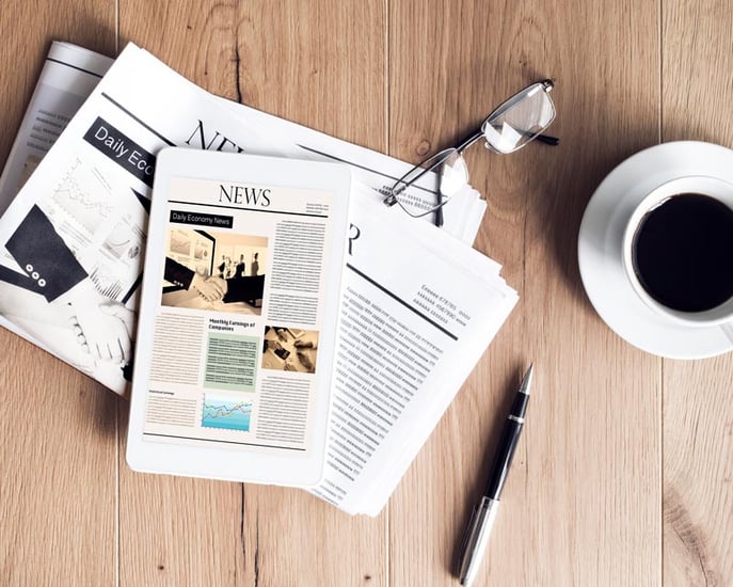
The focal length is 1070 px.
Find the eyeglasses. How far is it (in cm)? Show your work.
Location: (497, 139)
Opposite edges: (388, 205), (553, 85)
Size in pixels = √((553 - 388)² + (205 - 85)²) = 204 px
Real size ≈ 12.7 cm
Depth = focal length · real size / size in pixels = 1070 · 12.7 / 204 = 66.6 cm
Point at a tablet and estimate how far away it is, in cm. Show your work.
Location: (239, 317)
Opposite edges: (220, 477), (255, 157)
Size in pixels = √((255 - 220)² + (477 - 157)²) = 322 px
Real size ≈ 20.1 cm
Depth = focal length · real size / size in pixels = 1070 · 20.1 / 322 = 66.8 cm
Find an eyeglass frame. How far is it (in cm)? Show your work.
Location: (469, 142)
Opposite edges: (384, 204), (553, 86)
Size in pixels = √((553 - 384)² + (204 - 86)²) = 206 px
Real size ≈ 12.8 cm
Depth = focal length · real size / size in pixels = 1070 · 12.8 / 206 = 66.5 cm
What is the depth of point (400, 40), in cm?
67.8
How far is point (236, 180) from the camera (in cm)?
66.7
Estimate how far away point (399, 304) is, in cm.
67.3
